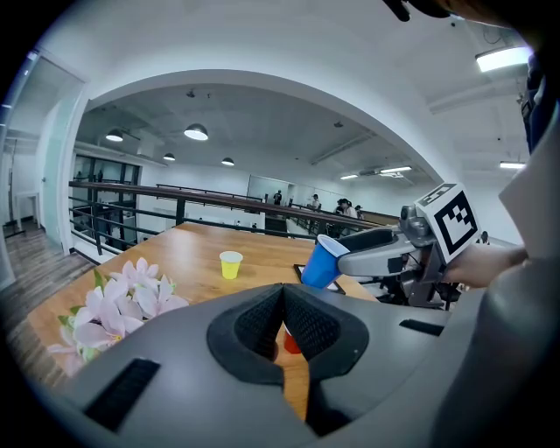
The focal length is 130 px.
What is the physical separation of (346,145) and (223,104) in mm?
3836

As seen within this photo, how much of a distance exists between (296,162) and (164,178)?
5903mm

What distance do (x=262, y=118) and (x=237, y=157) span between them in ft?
6.821

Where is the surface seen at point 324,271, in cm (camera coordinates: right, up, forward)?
(6.3, -7.2, 18.1)

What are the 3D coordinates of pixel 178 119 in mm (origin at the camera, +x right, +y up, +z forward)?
(-3149, 3194, 2878)

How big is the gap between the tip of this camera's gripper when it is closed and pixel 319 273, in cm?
9.5

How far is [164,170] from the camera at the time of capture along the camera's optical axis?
14.982 feet

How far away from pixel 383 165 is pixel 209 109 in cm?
612.3

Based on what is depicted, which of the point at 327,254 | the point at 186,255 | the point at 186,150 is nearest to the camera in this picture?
the point at 327,254

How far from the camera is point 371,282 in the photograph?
1700mm

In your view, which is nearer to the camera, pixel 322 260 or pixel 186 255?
pixel 322 260

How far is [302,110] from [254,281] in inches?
148.58

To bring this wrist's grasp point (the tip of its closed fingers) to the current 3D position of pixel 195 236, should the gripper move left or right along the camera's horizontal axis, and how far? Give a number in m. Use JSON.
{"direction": "left", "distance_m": 0.493}

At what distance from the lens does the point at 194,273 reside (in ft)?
1.275

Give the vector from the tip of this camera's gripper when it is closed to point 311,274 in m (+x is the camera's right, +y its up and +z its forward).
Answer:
(0.040, -0.029, 0.090)

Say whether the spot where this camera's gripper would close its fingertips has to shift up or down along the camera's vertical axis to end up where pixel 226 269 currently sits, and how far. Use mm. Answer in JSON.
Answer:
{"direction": "down", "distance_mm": 103}

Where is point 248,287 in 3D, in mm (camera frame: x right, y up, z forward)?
(-105, -211, 396)

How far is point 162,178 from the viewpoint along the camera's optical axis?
4627mm

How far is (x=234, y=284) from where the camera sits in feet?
1.288

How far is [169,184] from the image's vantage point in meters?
4.740

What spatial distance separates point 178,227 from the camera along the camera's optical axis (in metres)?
0.735

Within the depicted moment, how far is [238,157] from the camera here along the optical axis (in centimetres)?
483.7

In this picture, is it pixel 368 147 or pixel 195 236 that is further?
pixel 368 147

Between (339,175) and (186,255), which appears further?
(339,175)

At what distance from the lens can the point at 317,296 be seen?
0.082 meters

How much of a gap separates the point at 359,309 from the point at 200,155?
6288mm

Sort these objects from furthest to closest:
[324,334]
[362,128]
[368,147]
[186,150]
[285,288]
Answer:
1. [186,150]
2. [368,147]
3. [362,128]
4. [285,288]
5. [324,334]
